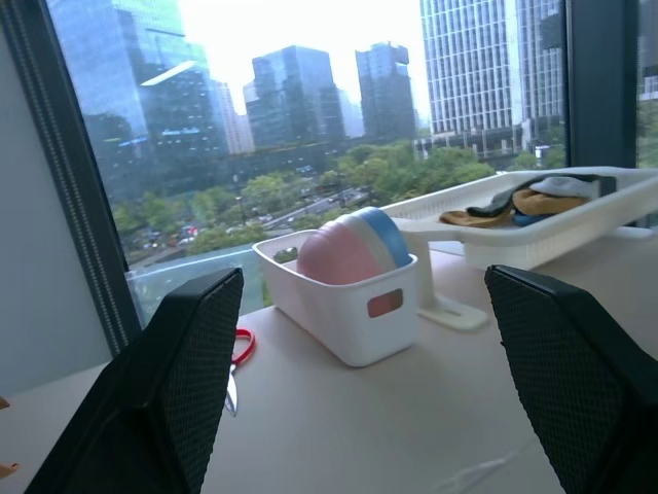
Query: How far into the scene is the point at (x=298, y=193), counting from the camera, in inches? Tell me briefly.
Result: Looks like 37.3 in.
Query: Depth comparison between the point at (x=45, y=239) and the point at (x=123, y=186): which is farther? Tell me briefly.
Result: The more distant is the point at (x=123, y=186).
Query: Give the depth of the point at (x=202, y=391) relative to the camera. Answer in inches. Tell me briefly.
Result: Looks like 2.8 in.
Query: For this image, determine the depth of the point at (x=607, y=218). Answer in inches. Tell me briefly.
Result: It's 18.0 in away.
